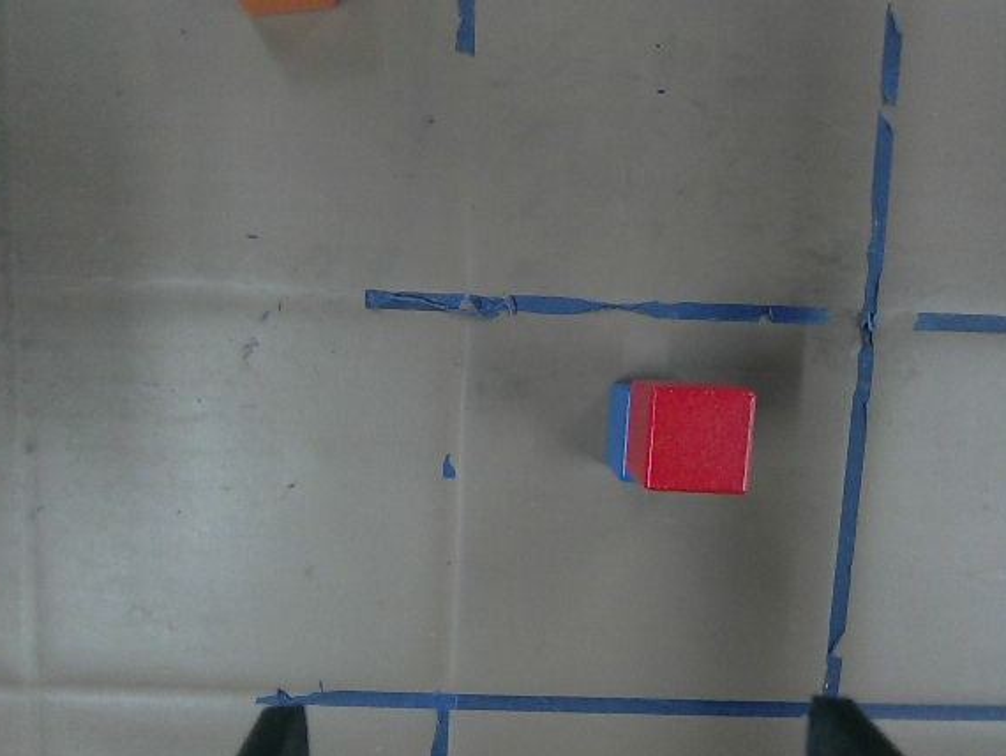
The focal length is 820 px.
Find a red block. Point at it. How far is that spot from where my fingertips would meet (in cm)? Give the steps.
Where the fingertips would meet: pixel (552, 719), depth: about 16.0 cm
Red block: pixel (690, 431), depth: about 38.7 cm
Ahead = object depth - fingertip depth = 38.7 - 16.0 = 22.7 cm
Right of the fingertips: about 8.2 cm
Down from the fingertips: about -5.4 cm
Straight-line distance = sqrt(ahead^2 + right^2 + down^2) = sqrt(22.7^2 + 8.2^2 + (-5.4)^2) = 24.7 cm
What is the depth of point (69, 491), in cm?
47.8
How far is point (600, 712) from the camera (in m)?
0.505
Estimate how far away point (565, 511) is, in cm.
48.7
